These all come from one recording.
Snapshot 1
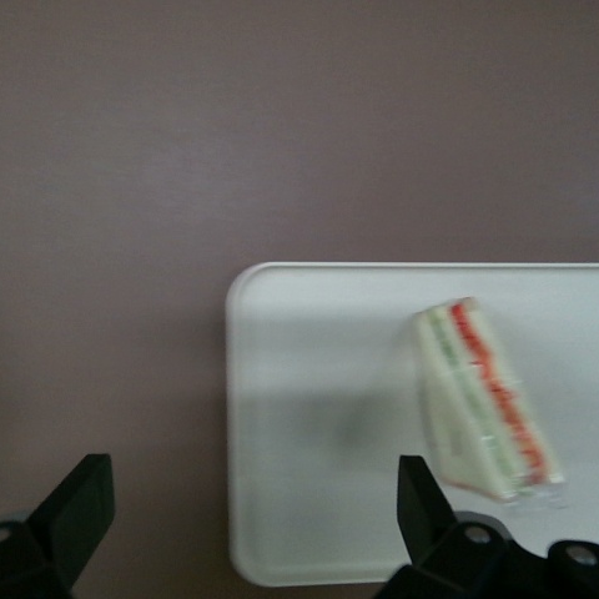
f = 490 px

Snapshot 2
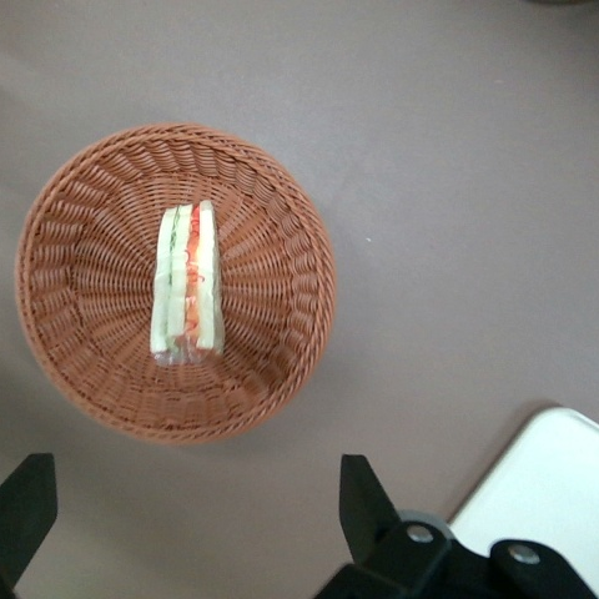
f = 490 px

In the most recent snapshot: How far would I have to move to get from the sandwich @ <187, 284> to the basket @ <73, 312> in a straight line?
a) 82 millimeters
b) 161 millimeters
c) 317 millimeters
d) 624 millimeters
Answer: b) 161 millimeters
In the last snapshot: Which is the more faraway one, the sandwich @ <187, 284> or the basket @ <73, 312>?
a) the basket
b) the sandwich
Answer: a) the basket
